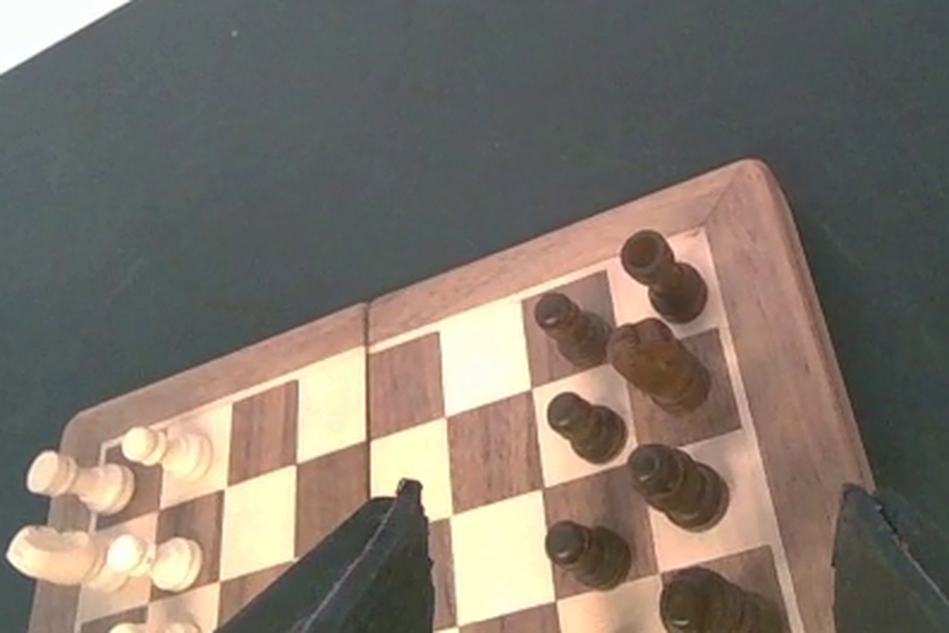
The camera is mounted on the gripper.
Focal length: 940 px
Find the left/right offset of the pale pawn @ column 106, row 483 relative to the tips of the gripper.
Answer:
I need to move sideways to line up with the pale pawn @ column 106, row 483, and the move is 17.8 cm left.
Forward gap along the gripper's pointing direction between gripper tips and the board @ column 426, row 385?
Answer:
Counting only the direction the gripper points, the board @ column 426, row 385 is ahead of the jaw tips by 17.0 cm.
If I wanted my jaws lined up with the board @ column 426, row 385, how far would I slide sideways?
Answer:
The left-right offset of the board @ column 426, row 385 with respect to the end effector is 6.2 cm left.
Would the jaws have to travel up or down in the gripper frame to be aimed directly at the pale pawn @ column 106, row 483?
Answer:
In the end effector's frame, pointing straight at the pale pawn @ column 106, row 483 requires the gripper to move down.
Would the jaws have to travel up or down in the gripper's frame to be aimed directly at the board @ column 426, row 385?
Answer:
To aim directly at the board @ column 426, row 385, the end effector must shift, in its own frame, down.
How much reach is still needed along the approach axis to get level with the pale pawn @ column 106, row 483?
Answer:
Projected onto the approach axis, the distance from the fingertips to the pale pawn @ column 106, row 483 comes to 17.5 cm.
